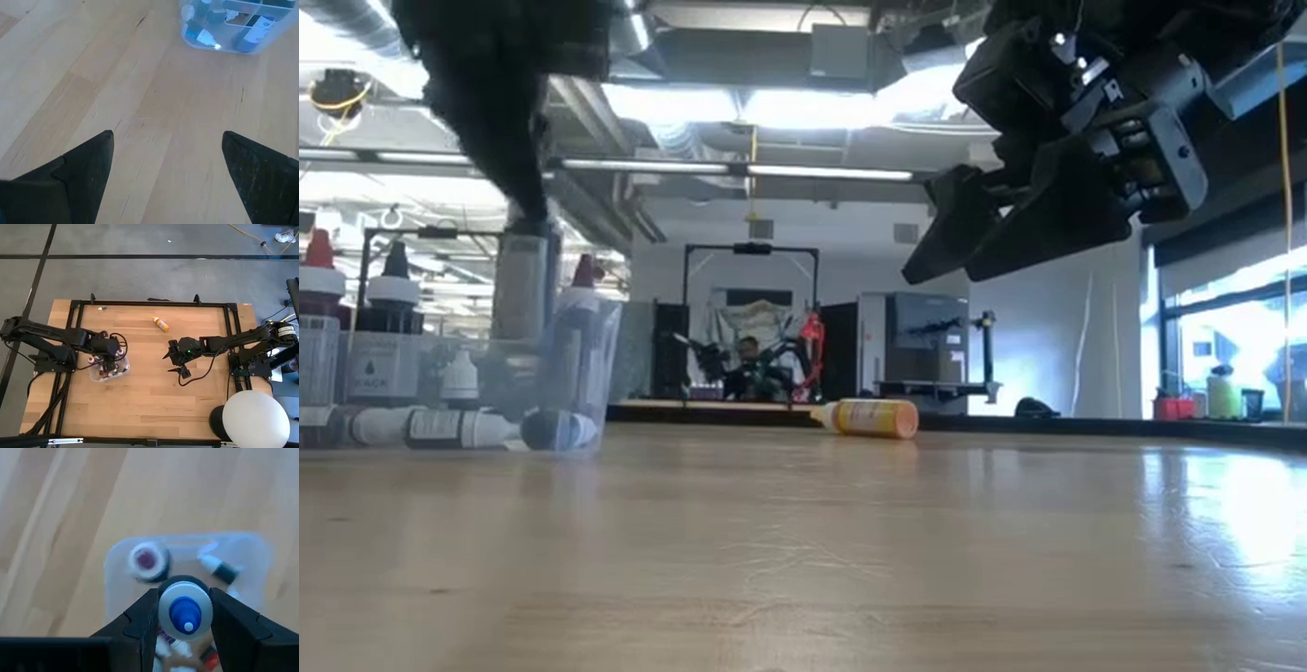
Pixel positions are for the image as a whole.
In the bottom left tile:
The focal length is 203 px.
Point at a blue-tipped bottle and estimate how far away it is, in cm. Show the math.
Location: (185, 611)
Edge pixels: (171, 606), (199, 624)
Apparent size = √((199 − 171)² + (624 − 606)²) = 33 px
Physical size ≈ 1.4 cm
Depth = focal length × physical size / apparent size = 203 × 1.4 / 33 = 8.6 cm
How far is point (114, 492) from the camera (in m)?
0.26
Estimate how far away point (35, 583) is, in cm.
25.6
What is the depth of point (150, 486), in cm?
26.1
